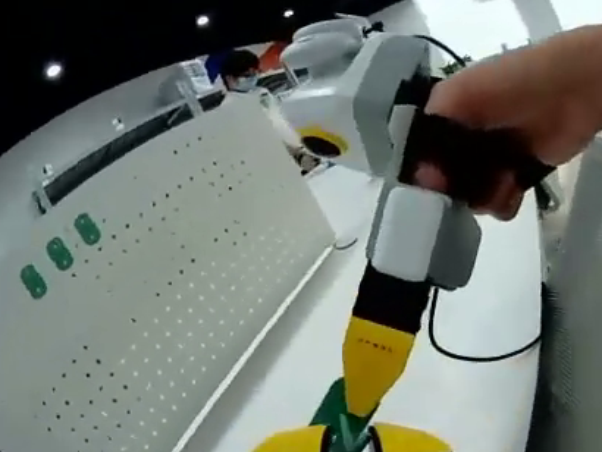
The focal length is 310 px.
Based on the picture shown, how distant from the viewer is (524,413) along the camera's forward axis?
167mm

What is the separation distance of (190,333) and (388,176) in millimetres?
406

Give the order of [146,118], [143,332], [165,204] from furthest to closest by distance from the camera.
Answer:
[146,118], [165,204], [143,332]

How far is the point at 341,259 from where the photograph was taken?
602mm

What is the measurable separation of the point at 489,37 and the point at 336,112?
584.9 centimetres

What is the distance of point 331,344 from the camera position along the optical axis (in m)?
0.394

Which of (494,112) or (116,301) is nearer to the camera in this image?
(494,112)

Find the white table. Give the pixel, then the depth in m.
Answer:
[454, 347], 0.276 m

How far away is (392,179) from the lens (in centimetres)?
10.8

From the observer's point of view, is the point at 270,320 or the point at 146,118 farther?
the point at 146,118

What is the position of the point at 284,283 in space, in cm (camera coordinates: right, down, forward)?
(-3.2, 10.5, 56.3)

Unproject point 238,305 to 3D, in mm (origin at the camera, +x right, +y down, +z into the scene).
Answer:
(-104, 127, 489)

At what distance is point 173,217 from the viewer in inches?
17.37

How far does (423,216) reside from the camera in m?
0.098

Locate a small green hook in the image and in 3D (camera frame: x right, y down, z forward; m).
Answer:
(344,416), at (0.017, 0.081, 0.114)

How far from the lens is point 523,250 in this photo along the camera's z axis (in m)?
0.334

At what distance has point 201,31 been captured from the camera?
10.762 ft

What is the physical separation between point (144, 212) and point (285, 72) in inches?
145.04

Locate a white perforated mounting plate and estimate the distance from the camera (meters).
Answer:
(146, 317), 0.381 meters

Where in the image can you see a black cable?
(482, 358)

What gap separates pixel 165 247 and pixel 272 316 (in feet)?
0.740
